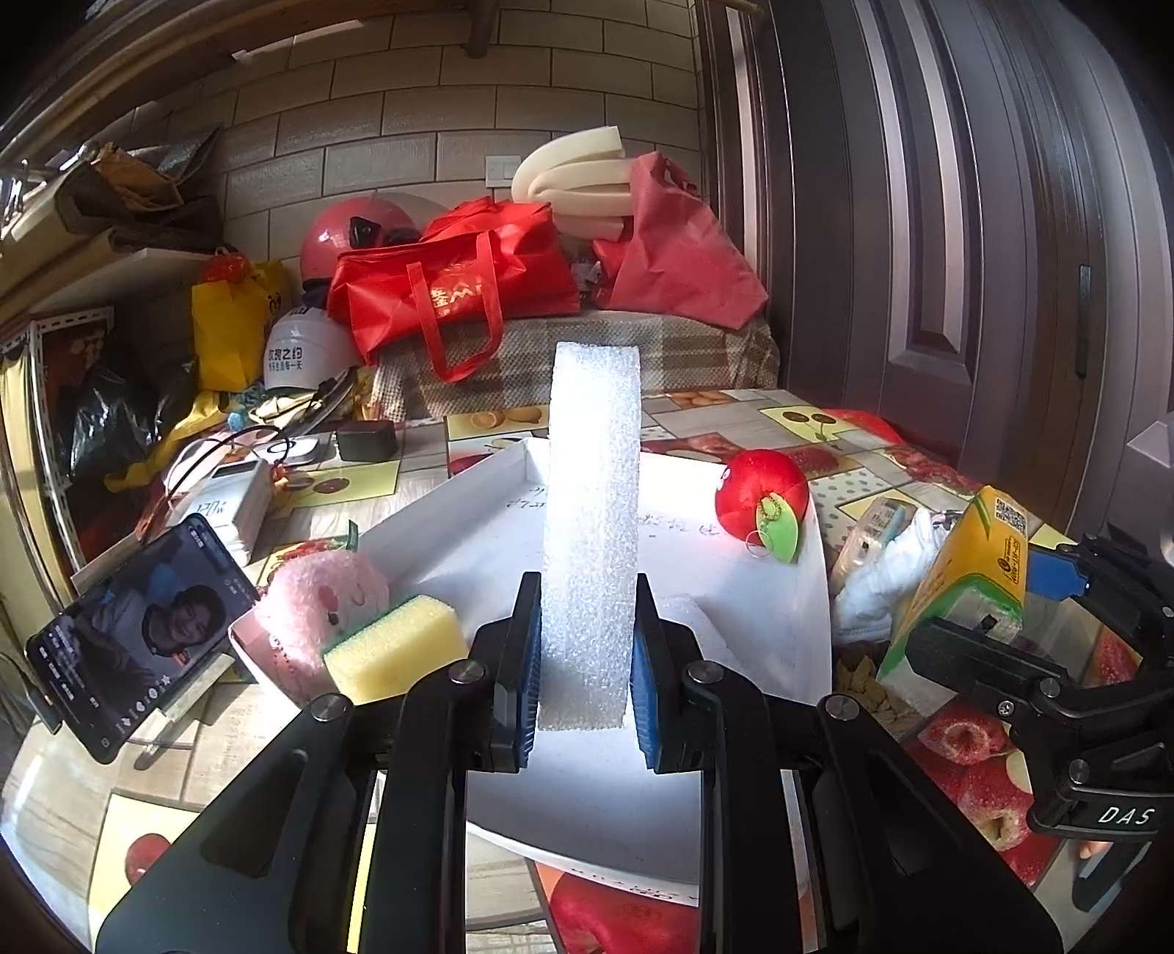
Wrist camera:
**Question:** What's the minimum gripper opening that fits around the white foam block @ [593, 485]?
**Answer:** 2.1 centimeters

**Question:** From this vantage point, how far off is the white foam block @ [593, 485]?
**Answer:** 9.7 centimeters

